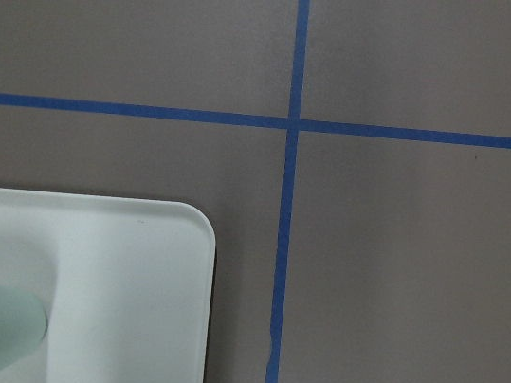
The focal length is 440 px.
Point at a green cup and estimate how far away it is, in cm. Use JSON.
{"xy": [21, 313], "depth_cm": 32.5}
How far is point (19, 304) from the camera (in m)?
0.330
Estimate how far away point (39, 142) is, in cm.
37.7
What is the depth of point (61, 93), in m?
0.382
